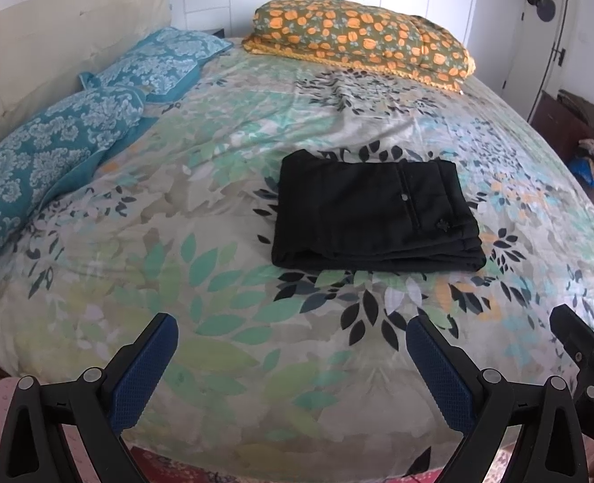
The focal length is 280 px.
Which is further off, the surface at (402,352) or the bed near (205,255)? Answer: the bed near (205,255)
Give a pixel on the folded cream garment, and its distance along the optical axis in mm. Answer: no folded cream garment visible
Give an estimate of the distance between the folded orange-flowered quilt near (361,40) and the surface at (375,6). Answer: 361 millimetres
